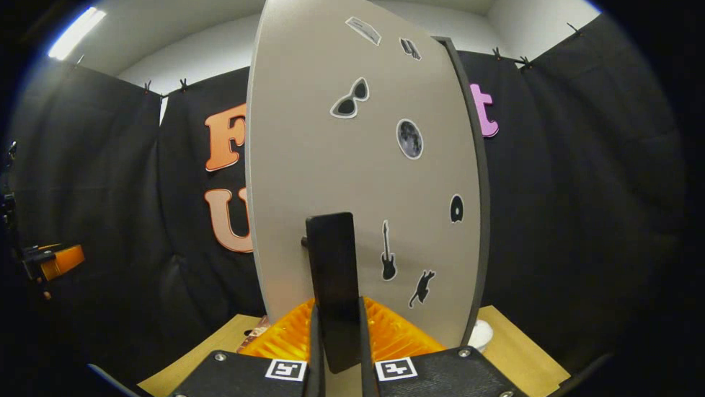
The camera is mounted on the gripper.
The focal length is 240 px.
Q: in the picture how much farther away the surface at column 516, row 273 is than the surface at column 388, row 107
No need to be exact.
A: 585 mm
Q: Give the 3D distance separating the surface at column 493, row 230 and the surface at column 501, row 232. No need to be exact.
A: 39 mm
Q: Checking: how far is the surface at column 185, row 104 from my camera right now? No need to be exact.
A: 795 mm
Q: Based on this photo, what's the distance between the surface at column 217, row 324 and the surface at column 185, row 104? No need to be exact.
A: 1222 mm
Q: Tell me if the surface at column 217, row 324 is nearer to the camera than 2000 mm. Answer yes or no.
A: Yes
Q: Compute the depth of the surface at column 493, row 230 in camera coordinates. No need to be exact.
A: 770 mm
